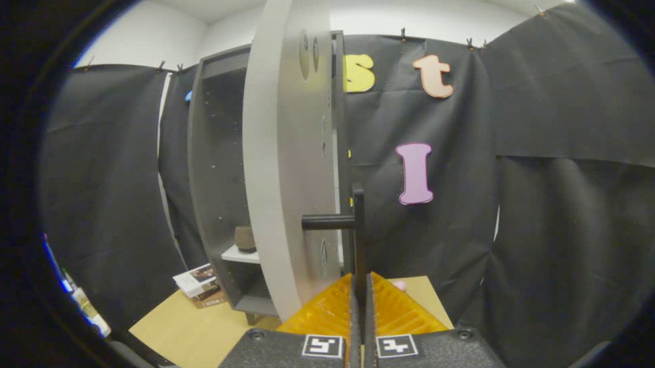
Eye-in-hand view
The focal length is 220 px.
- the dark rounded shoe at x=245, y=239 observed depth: 56.9cm
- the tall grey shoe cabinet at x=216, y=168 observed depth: 58.0cm
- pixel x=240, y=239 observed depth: 56.8cm
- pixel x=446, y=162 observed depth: 93.6cm
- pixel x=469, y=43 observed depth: 82.7cm
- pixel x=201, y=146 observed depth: 51.4cm
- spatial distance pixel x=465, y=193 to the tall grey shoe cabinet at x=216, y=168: 105.4cm
